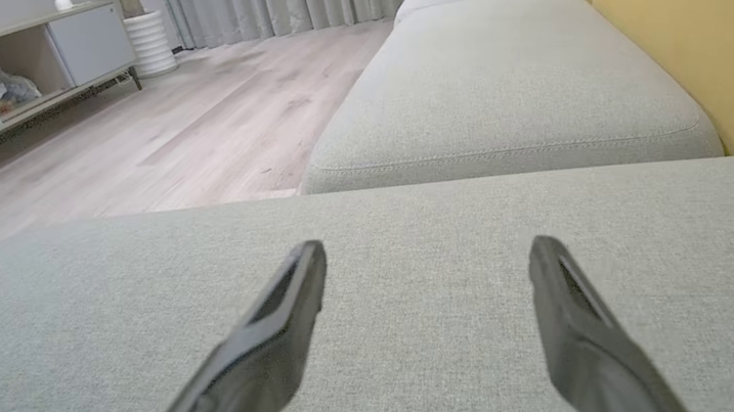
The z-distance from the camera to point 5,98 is 249.2 cm.
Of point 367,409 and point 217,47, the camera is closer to point 367,409.
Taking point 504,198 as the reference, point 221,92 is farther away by 222.8 cm.
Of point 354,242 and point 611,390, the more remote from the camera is point 354,242.
